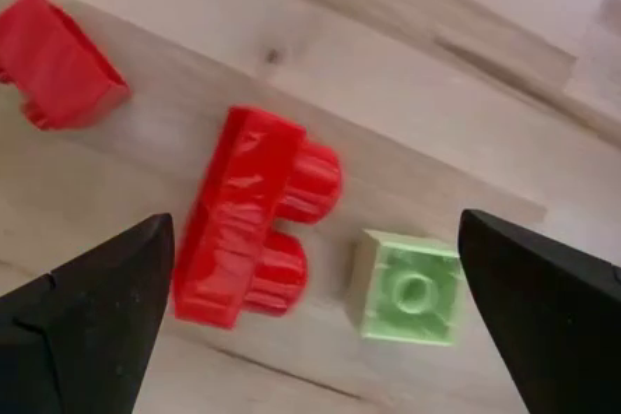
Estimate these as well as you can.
Question: To guide a person at the camera from the red two-stud brick at (252,239) to the small light-green brick at (411,287), do I say go right or left?
Answer: Right.

Question: Suppose a pointer is wrongly resting on the small light-green brick at (411,287) instead of the red two-stud brick at (252,239). To fix it, should it slide right or left in the picture?
Answer: Left.

